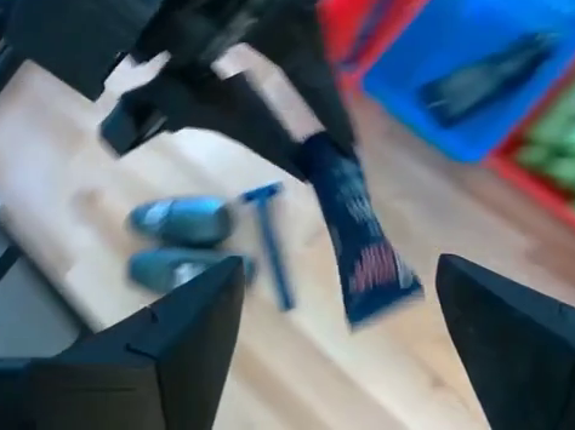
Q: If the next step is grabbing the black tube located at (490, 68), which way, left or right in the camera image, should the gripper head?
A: right
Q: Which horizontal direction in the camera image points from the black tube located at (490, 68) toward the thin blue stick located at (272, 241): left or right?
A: left
